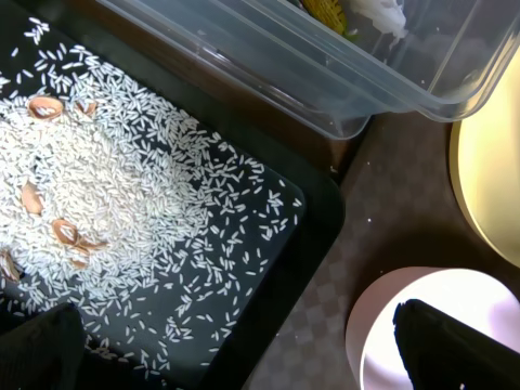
[request] So how far away from us is the white bowl located at (462, 291) in this picture? Answer in millimetres. Format: JSON
[reply] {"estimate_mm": 225}
[request] Tell me if the tool tip is pointed at the black tray located at (271, 303) with no more than 40 mm of miss. Format: JSON
[reply] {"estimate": false}
[request] How far ahead of the fingertips is the black tray located at (271, 303), measured along the gripper's pointing direction? Answer in millimetres. Format: JSON
[reply] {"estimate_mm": 109}
[request] Looking at the image, is the white bowl located at (462, 291) situated on the gripper's left or right? Format: JSON
[reply] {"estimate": "right"}
